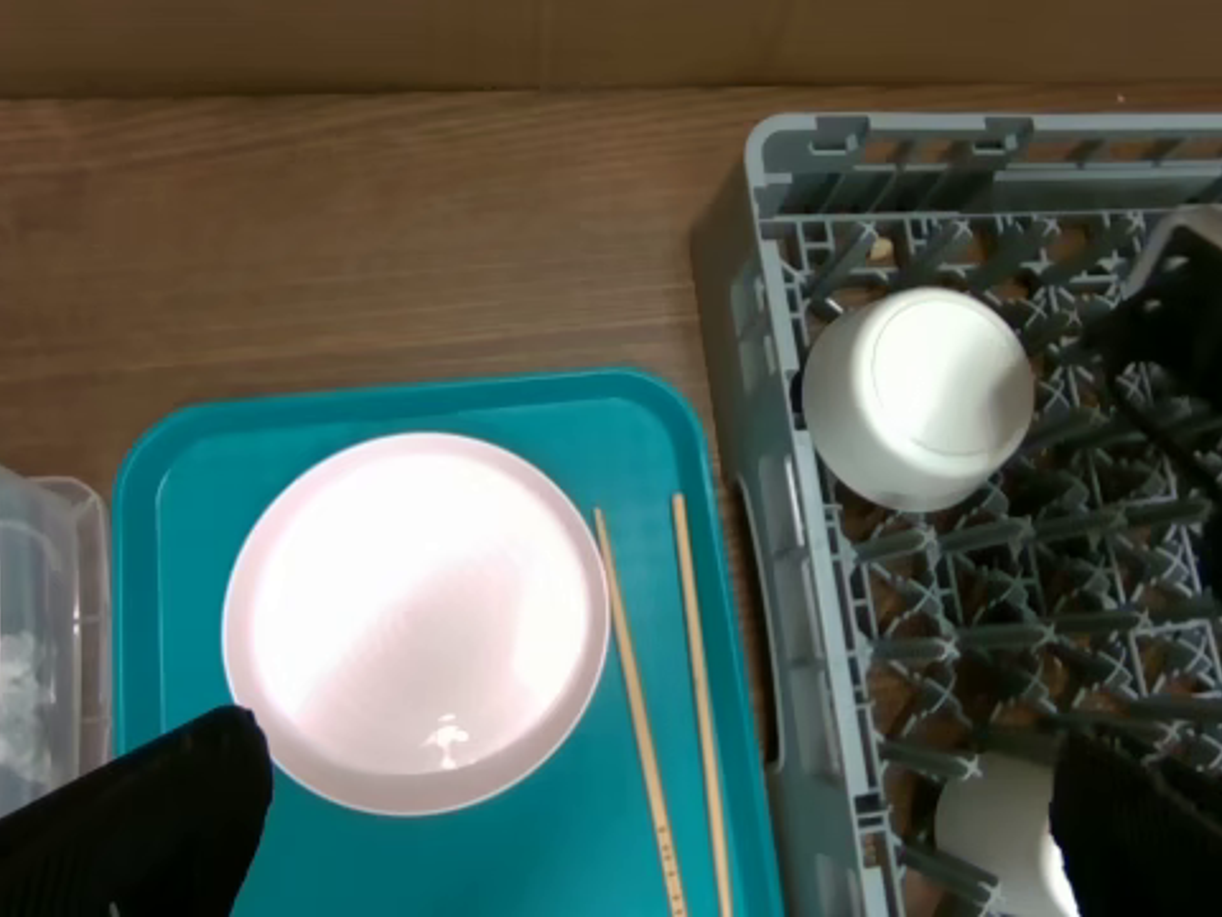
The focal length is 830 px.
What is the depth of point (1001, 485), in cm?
49.4
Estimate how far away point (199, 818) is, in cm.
8.2
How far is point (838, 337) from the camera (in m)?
0.414
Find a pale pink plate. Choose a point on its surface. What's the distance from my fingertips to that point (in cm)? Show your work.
Where the fingertips would meet: at (657, 754), depth ≈ 9.5 cm
Pale pink plate: at (416, 622), depth ≈ 42.6 cm
Ahead = object depth - fingertip depth = 42.6 - 9.5 = 33.1 cm
Right of the fingertips ≈ -12.8 cm
Down from the fingertips ≈ 4.9 cm
Total distance = sqrt(ahead^2 + right^2 + down^2) = sqrt(33.1^2 + (-12.8)^2 + 4.9^2) = 35.8 cm
